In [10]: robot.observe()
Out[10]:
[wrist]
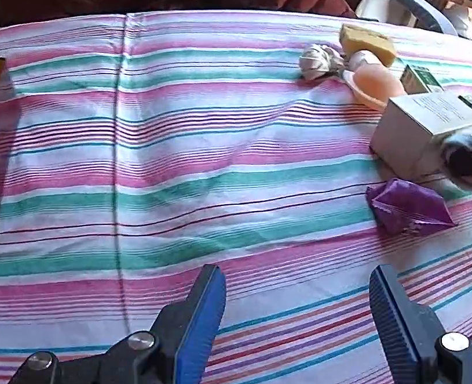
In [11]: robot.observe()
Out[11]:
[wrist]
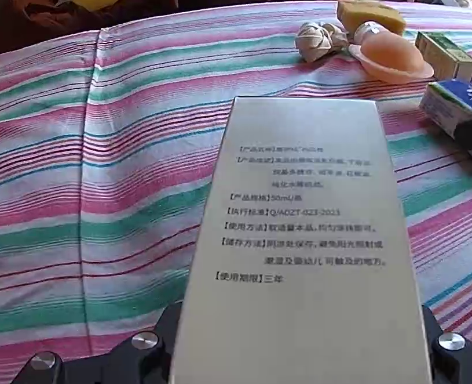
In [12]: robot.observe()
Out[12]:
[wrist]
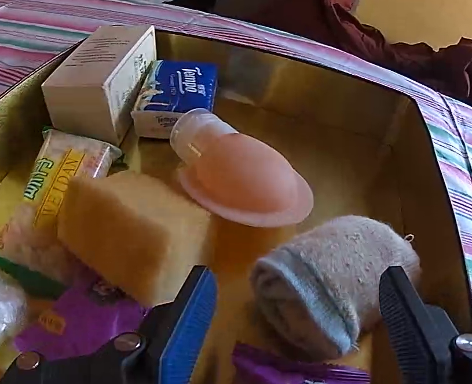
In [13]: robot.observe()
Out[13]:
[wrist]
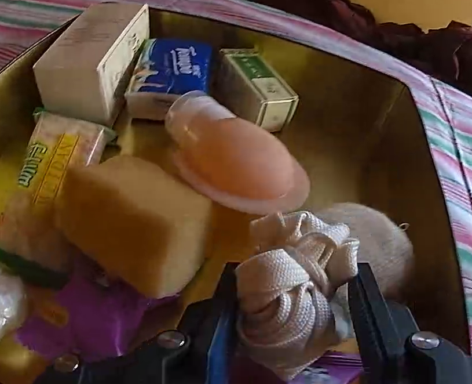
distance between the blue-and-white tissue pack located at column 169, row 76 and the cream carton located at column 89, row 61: 5.7 centimetres.
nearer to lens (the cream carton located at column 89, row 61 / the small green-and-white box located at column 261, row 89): The cream carton.
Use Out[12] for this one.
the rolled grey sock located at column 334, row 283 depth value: 13.6 centimetres.
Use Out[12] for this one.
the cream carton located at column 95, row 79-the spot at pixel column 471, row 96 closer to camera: The cream carton located at column 95, row 79.
